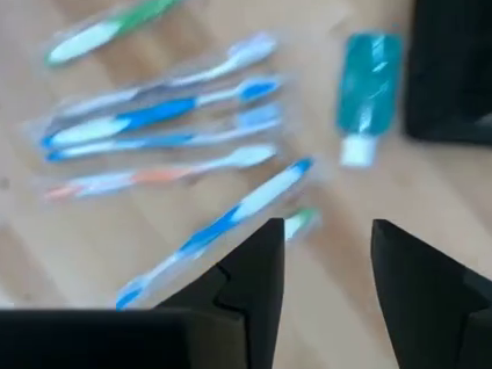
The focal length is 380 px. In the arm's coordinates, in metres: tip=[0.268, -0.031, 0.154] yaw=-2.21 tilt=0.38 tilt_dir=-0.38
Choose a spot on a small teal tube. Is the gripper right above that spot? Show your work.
Small teal tube: at (368, 92)
Going straight down, the gripper lands at: (330, 196)
Gap right in the image: about 0.026 m
Gap up in the image: about 0.073 m
Image right, in the arm's axes = (cos(yaw), sin(yaw)) = (cos(-2.21), sin(-2.21)) = (-0.597, -0.803)
Image up, in the arm's axes = (-sin(yaw), cos(yaw)) = (0.803, -0.597)
Move = gap right * image right + gap up * image up = 0.026 * (-0.597, -0.803) + 0.073 * (0.803, -0.597) = (0.043, -0.064) m
Goal = tip + move = (0.268, -0.031) + (0.043, -0.064) = (0.311, -0.095) m
Length of the move = sqrt(0.043^2 + (-0.064)^2) = 0.077 m
Lined up (within 0.02 m)? 0.077 >= 0.02, so no
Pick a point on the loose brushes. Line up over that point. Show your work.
Loose brushes: at (159, 114)
Going straight down, the gripper lands at: (330, 196)
Gap right in the image: about -0.125 m
Gap up in the image: about 0.059 m
Image right, in the arm's axes = (cos(yaw), sin(yaw)) = (cos(-2.21), sin(-2.21)) = (-0.597, -0.803)
Image up, in the arm's axes = (-sin(yaw), cos(yaw)) = (0.803, -0.597)
Move = gap right * image right + gap up * image up = -0.125 * (-0.597, -0.803) + 0.059 * (0.803, -0.597) = (0.122, 0.065) m
Goal = tip + move = (0.268, -0.031) + (0.122, 0.065) = (0.390, 0.034) m
Length of the move = sqrt(0.122^2 + 0.065^2) = 0.138 m
Lined up before moving (within 0.02 m)? 0.138 >= 0.02, so no
